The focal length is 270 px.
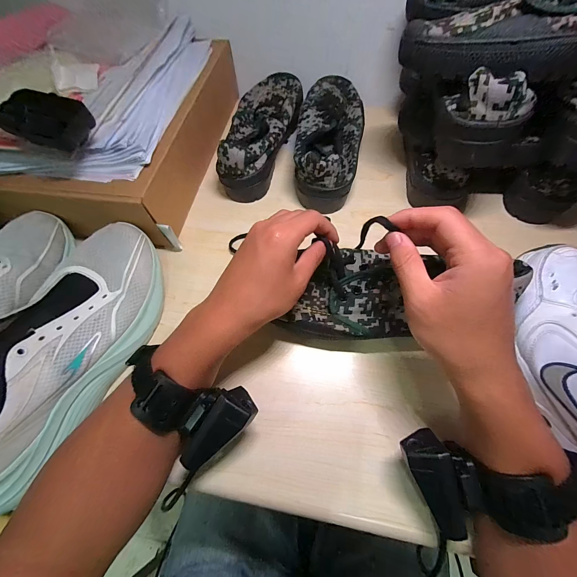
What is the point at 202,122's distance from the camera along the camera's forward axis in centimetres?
40.8

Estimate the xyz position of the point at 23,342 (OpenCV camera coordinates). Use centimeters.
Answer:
(-21.7, 4.4, 22.5)

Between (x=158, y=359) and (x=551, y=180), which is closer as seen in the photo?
(x=158, y=359)

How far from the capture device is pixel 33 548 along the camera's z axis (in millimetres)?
183

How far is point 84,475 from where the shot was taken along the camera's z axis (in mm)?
194

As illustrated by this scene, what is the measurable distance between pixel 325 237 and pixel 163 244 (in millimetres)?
219

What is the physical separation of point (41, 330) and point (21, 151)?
0.208 meters

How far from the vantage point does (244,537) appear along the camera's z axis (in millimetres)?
387

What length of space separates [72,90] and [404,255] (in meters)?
0.432

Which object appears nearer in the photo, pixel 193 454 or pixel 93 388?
pixel 193 454

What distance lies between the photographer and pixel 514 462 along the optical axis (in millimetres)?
173

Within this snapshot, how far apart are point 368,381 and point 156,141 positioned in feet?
1.207

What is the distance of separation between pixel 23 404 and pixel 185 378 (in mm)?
130

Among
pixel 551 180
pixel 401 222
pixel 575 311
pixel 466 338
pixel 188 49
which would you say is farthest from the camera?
pixel 188 49

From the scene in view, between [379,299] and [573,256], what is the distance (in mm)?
193

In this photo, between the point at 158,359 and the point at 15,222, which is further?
the point at 15,222

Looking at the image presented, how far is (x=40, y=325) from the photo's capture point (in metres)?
0.241

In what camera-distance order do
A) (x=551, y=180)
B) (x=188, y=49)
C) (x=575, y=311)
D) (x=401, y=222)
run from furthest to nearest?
(x=188, y=49) > (x=551, y=180) > (x=575, y=311) > (x=401, y=222)

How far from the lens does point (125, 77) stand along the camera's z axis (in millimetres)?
354

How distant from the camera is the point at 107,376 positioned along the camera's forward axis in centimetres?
27.6

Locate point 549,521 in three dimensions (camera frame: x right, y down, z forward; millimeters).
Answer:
(157, 141, 166)

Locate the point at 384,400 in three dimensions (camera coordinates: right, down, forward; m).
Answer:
(0.096, 0.112, 0.274)

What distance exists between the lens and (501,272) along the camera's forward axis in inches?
6.52
